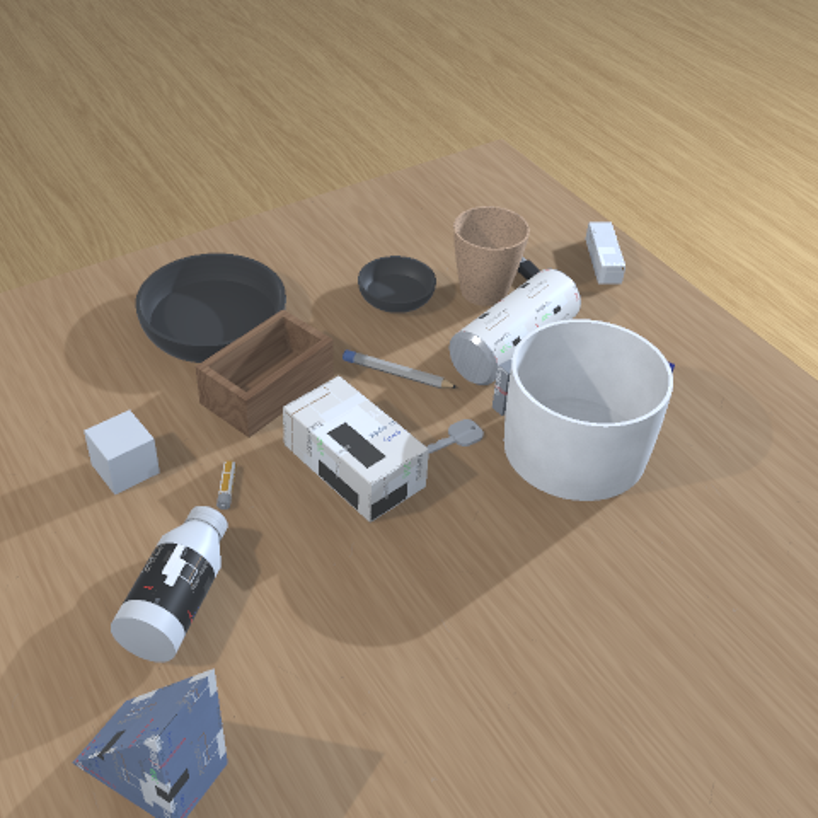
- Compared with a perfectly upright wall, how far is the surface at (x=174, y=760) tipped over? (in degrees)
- 0 deg
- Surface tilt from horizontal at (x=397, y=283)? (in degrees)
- 1 deg
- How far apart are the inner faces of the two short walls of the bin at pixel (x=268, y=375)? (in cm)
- 9.0 cm
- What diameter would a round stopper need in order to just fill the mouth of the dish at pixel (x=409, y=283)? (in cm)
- 7.0 cm
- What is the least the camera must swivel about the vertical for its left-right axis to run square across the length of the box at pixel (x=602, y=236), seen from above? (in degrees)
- 5 deg
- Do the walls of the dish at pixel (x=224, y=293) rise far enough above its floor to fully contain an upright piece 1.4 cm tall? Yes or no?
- yes
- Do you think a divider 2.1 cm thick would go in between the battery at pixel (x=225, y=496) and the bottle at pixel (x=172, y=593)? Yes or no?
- yes
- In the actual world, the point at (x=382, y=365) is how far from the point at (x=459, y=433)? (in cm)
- 10.2 cm
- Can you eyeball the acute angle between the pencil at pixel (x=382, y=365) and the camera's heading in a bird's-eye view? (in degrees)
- 72 deg
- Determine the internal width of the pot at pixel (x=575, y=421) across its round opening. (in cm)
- 11.8 cm
